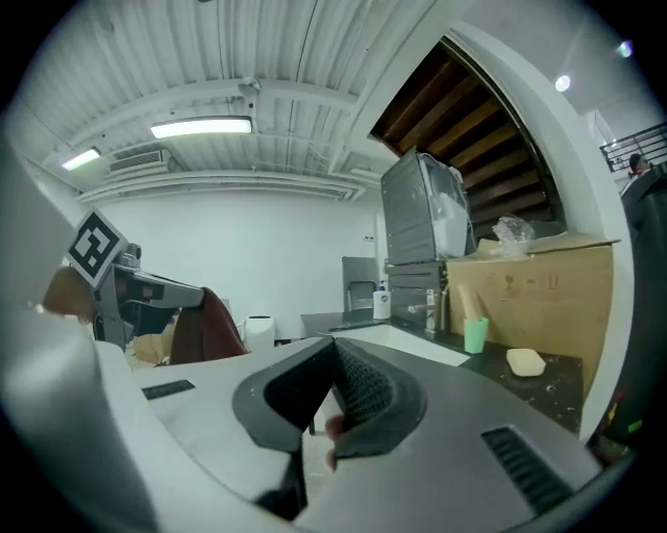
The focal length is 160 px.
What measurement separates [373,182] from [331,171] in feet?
2.411

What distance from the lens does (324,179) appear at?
2248 millimetres

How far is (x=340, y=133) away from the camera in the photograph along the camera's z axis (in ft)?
5.698

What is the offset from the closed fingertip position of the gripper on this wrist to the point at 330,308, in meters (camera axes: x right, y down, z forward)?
(-0.056, 0.757, 2.446)

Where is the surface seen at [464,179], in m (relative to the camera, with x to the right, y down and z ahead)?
(1.556, -0.969, 1.454)

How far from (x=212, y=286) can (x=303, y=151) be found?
2.451m

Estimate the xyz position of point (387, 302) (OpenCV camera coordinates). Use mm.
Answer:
(270, 218, 773)

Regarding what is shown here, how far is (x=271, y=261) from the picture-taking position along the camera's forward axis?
2.336m

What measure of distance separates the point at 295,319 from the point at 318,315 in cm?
168.6

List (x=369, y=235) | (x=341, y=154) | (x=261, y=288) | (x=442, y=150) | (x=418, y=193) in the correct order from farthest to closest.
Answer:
1. (x=369, y=235)
2. (x=261, y=288)
3. (x=341, y=154)
4. (x=442, y=150)
5. (x=418, y=193)

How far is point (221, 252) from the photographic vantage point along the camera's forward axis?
210.4 centimetres

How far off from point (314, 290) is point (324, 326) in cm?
185.7

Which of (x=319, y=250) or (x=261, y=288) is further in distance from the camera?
(x=319, y=250)

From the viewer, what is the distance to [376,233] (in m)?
3.017

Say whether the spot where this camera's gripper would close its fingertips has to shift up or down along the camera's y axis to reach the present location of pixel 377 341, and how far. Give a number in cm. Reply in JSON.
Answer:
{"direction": "down", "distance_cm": 32.3}

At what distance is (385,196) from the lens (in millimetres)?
1300

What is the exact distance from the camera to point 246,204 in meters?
2.300

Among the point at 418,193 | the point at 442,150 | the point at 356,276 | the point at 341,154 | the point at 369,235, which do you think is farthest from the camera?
the point at 369,235

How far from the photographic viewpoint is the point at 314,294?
8.175 feet

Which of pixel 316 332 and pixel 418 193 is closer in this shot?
pixel 316 332

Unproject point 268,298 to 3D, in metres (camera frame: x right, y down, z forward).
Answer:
(-1.009, 0.583, 2.259)

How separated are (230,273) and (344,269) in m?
1.761

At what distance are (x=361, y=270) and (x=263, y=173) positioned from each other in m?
2.134

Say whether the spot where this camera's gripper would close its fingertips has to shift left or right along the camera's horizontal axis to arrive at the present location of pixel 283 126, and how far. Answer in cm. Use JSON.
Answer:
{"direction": "left", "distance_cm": 62.4}

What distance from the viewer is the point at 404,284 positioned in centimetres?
109.0

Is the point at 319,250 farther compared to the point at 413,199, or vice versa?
the point at 319,250

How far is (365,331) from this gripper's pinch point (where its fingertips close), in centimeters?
64.1
